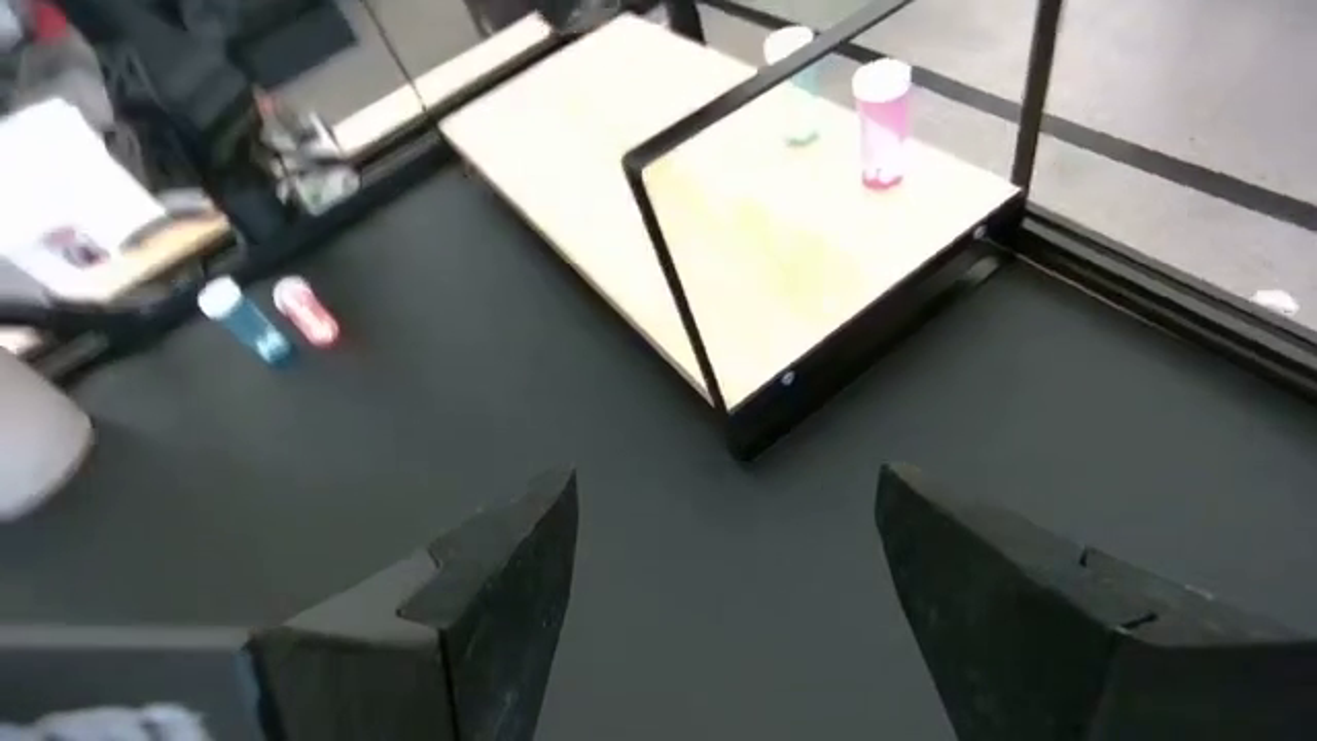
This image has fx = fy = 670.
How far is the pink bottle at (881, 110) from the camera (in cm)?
34.5
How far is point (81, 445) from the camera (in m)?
0.484
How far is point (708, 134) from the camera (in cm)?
44.3
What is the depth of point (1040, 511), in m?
0.287
